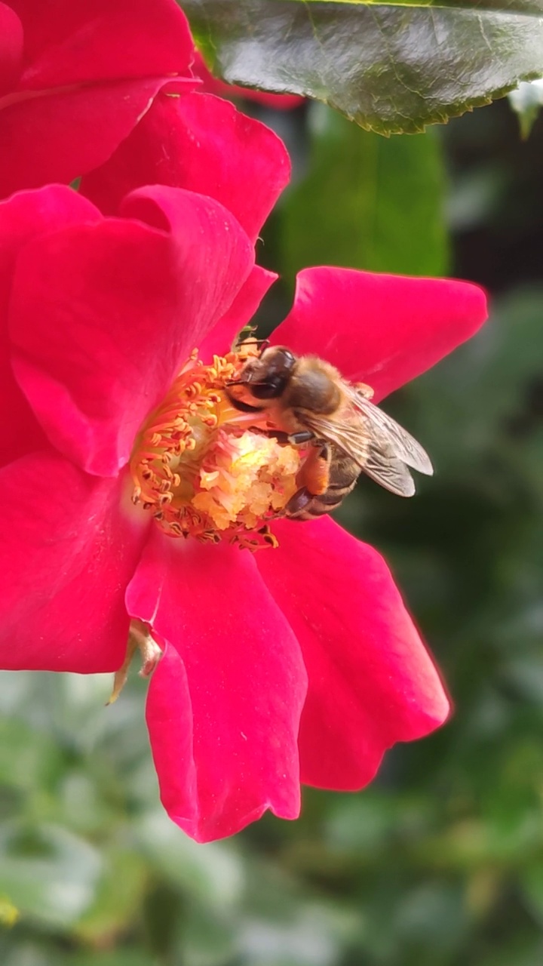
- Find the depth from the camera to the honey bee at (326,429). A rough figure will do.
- 11 cm.
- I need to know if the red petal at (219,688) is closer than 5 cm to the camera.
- Nope.
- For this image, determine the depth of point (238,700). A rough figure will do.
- 10 cm.
